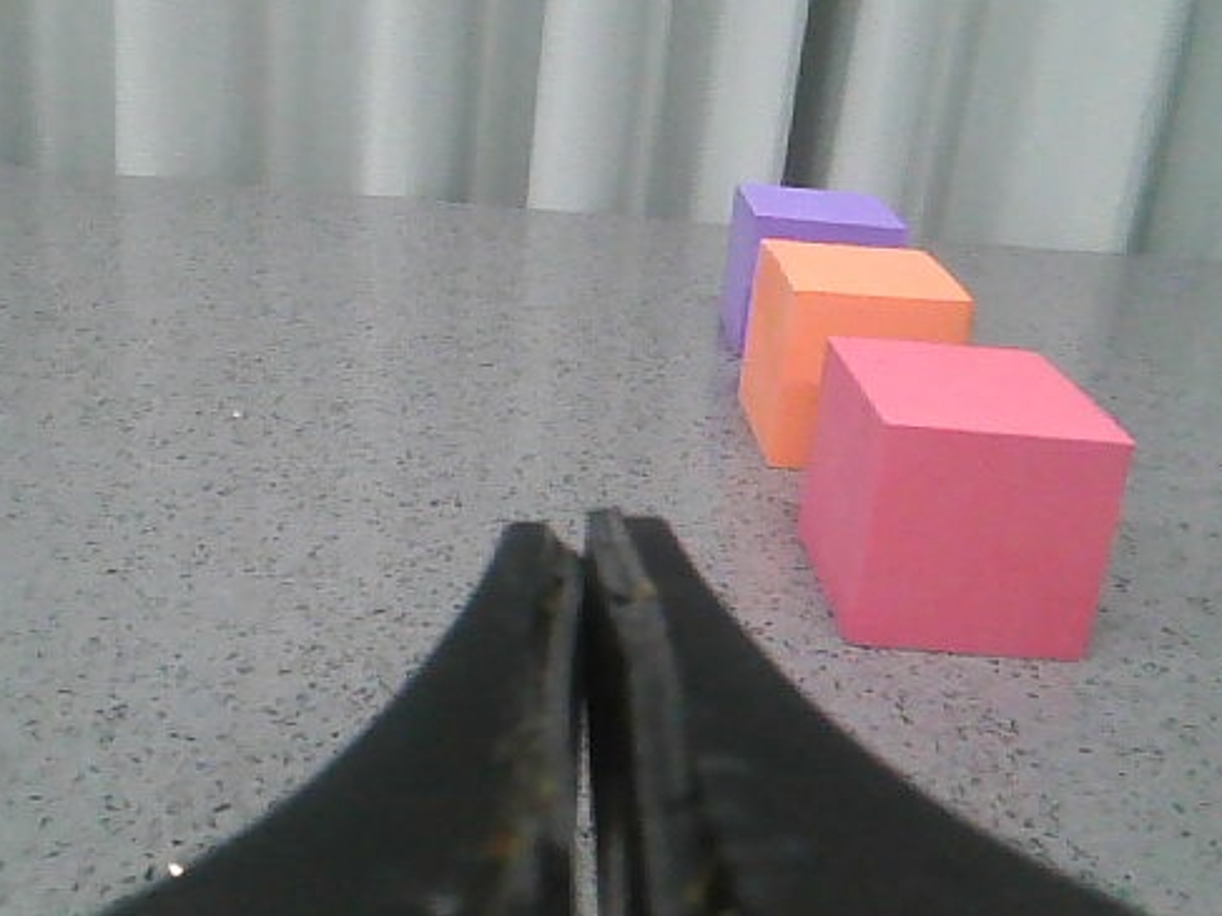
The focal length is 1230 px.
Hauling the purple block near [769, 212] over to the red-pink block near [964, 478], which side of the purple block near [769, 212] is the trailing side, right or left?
left

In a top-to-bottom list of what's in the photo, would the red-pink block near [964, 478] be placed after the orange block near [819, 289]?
yes

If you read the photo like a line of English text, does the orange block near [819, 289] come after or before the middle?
after

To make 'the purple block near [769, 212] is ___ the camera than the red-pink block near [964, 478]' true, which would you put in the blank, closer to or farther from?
farther from

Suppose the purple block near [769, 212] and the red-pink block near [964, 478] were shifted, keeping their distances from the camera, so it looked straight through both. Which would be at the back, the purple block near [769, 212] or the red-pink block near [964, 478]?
the purple block

